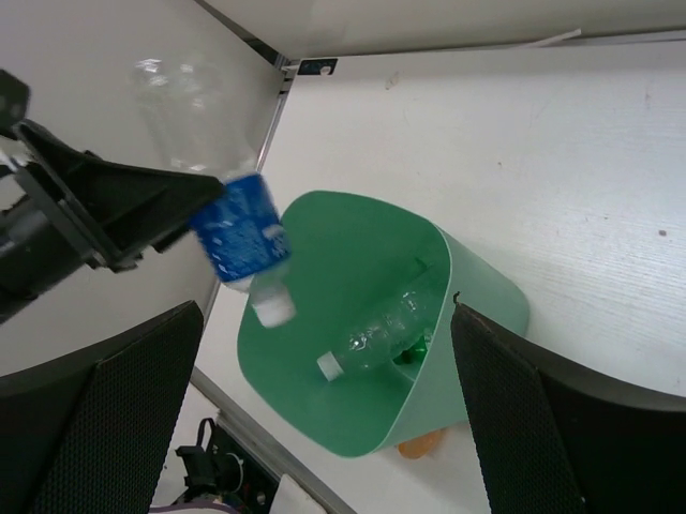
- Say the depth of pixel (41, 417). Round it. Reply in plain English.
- Pixel (41, 417) has a depth from the camera of 3 inches.
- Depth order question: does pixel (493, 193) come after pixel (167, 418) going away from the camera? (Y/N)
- Y
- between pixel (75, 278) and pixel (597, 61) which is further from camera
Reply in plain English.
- For pixel (75, 278) versus pixel (597, 61), the deeper object is pixel (75, 278).
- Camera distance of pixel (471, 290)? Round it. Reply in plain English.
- The estimated depth of pixel (471, 290) from the camera is 13 inches.
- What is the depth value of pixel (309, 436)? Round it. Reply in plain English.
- From the viewpoint of this photo, pixel (309, 436) is 14 inches away.
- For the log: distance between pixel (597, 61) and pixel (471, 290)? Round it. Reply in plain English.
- Measured in 3D, the distance from pixel (597, 61) to pixel (471, 290) is 15 inches.
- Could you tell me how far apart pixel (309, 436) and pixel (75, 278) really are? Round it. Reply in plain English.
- The distance from pixel (309, 436) to pixel (75, 278) is 26 inches.
